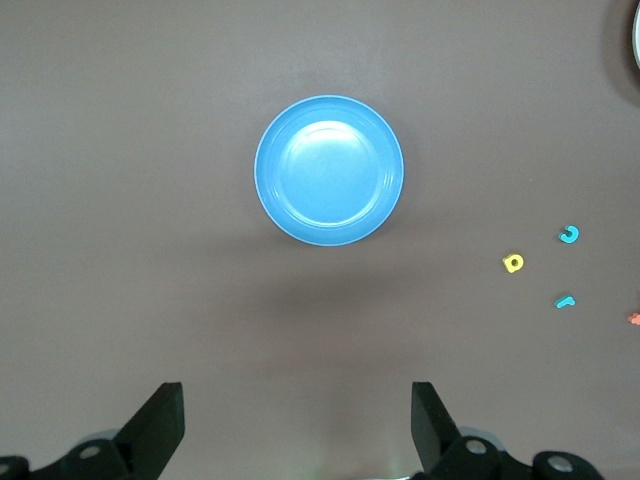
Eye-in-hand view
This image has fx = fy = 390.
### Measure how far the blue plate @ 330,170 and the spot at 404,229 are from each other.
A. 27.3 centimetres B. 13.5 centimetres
B. 13.5 centimetres

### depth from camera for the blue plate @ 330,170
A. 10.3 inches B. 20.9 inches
B. 20.9 inches

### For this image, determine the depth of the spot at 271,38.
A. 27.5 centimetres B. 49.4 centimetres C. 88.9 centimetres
B. 49.4 centimetres

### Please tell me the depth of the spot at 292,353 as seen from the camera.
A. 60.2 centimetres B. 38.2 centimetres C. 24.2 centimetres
A. 60.2 centimetres

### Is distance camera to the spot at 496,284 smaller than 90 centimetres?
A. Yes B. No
A. Yes

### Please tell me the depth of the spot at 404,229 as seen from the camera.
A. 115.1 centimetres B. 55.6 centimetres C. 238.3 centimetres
B. 55.6 centimetres

